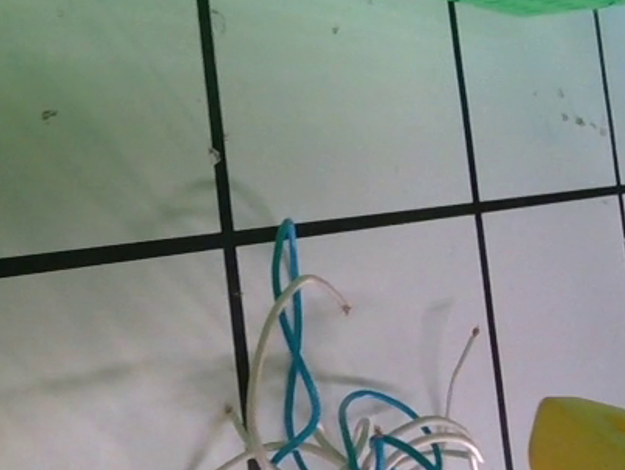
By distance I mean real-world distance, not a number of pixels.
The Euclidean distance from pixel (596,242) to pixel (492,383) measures 0.088 meters.
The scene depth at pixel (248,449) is 0.152 meters.
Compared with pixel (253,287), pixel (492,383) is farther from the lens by 0.058 meters.
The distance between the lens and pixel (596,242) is 0.263 meters.
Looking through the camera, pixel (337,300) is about 0.173 meters away.
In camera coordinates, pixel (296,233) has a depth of 0.166 meters.
